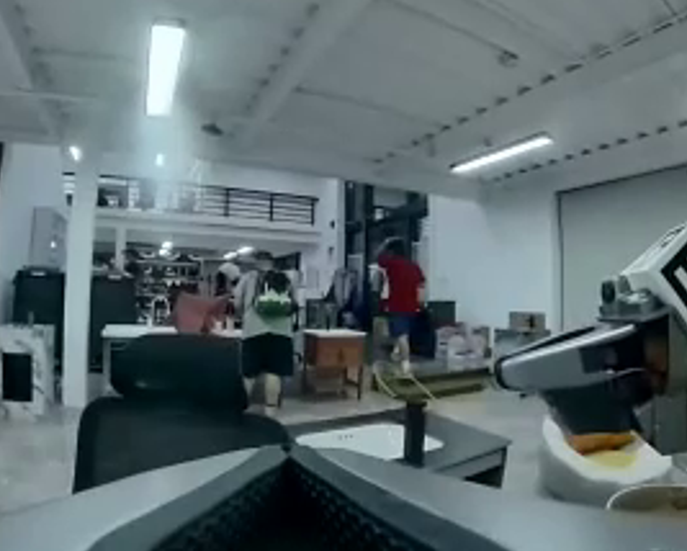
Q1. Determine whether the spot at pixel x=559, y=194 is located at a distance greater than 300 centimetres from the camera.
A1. Yes.

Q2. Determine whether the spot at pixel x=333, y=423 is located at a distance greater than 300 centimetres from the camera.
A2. No.

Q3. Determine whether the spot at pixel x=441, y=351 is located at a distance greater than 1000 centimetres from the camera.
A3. No.

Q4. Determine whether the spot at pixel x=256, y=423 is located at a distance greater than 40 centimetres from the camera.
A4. Yes.

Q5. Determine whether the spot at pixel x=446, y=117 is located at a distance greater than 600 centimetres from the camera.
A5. No.

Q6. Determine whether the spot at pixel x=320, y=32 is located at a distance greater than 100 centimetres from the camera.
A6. Yes.

